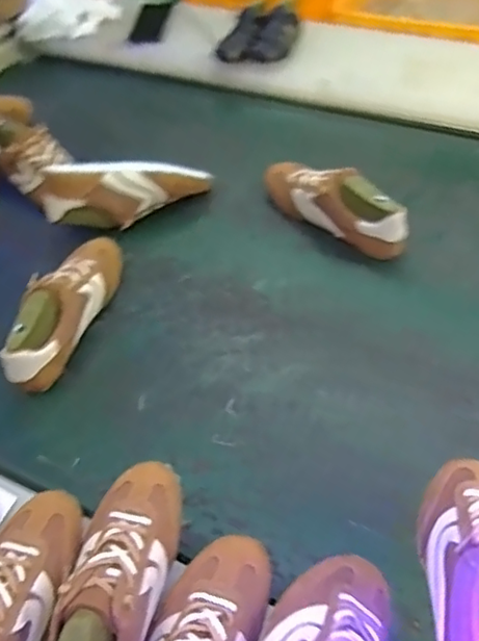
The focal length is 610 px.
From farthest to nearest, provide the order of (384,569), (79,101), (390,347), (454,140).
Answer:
(79,101), (454,140), (390,347), (384,569)

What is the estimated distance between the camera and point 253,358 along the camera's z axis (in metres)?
0.81

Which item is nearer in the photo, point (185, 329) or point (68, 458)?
point (68, 458)

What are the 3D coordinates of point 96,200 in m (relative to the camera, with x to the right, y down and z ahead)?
(-0.218, -0.182, 0.950)

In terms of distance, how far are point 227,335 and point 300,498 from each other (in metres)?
0.26

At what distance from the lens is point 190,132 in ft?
3.87

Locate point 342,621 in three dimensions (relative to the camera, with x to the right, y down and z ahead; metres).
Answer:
(0.077, 0.224, 0.447)

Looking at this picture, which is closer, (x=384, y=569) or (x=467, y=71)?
(x=384, y=569)

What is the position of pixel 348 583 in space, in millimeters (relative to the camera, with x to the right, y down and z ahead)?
(90, 217, 497)

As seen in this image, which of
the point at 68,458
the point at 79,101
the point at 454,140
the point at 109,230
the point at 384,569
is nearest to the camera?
the point at 384,569

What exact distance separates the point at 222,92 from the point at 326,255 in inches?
20.36

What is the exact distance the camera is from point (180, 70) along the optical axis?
1.24 m

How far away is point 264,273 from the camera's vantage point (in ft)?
3.00

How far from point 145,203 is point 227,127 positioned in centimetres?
29.5

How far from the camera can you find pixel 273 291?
893 mm

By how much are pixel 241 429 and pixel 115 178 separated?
1.457 ft

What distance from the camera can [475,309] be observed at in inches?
34.01

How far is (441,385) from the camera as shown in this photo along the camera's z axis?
78.7 cm

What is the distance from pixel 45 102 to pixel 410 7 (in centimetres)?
135.5

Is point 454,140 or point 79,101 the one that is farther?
point 79,101

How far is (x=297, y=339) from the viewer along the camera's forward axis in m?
0.84

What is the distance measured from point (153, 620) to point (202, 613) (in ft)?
0.22

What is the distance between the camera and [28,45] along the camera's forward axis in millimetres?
1372
